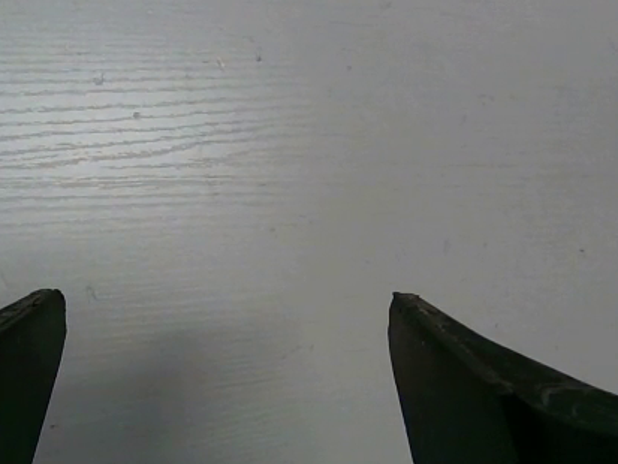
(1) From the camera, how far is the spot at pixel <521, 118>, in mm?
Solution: about 313 millimetres
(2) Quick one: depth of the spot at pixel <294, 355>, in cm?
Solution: about 25.7 centimetres
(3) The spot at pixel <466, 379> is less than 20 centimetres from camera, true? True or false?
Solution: true
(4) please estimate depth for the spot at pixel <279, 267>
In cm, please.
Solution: about 25.4 centimetres
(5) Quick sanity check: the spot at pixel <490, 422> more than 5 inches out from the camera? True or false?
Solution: false
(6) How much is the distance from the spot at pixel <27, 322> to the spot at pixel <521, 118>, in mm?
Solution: about 268 millimetres
